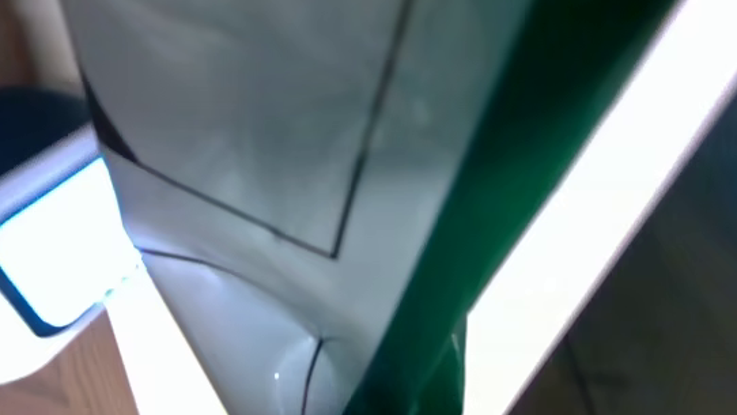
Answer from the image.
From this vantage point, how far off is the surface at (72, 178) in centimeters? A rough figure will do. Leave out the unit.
17
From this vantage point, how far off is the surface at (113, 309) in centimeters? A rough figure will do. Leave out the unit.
35
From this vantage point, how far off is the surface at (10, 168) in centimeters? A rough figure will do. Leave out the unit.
15
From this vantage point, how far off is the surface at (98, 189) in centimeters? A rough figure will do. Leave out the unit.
18
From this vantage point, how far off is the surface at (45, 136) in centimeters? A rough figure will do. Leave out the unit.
17
